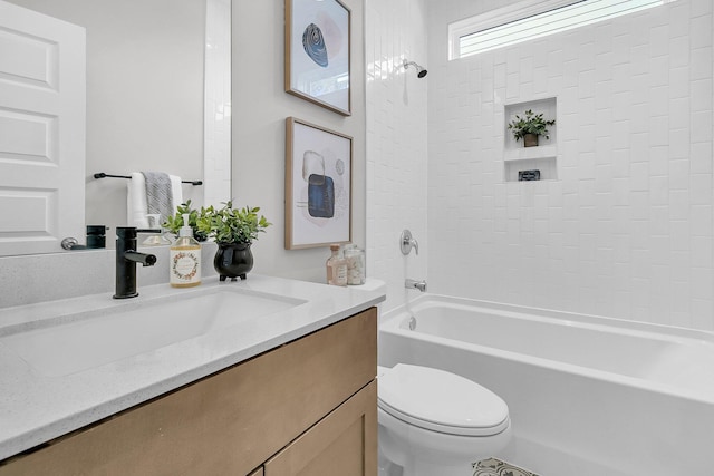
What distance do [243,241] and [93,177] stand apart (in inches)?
15.7

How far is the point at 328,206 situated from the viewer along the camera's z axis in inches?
65.2

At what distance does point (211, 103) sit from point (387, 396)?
1.16m

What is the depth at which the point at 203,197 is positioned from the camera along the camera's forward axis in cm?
111

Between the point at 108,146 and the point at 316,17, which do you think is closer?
the point at 108,146

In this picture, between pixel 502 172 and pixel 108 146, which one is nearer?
pixel 108 146

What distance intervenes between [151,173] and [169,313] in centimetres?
40

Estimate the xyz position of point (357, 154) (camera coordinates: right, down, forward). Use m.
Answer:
(0.00, -0.45, 1.88)

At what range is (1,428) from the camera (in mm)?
322

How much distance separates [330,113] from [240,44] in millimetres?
533

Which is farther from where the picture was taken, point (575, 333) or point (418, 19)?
point (418, 19)

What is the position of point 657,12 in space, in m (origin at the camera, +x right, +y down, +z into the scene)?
(1.66, -1.24, 1.94)

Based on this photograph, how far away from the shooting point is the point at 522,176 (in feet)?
7.64

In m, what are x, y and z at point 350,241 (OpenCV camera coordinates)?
(-0.03, 0.02, 1.81)

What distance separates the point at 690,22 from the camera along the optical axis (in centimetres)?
188

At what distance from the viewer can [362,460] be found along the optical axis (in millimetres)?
828

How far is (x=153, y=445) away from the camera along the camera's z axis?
16.9 inches

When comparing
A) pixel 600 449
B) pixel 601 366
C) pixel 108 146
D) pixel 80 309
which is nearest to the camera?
pixel 80 309

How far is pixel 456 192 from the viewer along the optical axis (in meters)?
2.53

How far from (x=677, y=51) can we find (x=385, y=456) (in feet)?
8.30

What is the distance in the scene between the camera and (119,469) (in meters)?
0.40

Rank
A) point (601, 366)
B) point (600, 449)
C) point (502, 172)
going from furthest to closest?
point (502, 172), point (601, 366), point (600, 449)

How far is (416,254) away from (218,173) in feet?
4.93
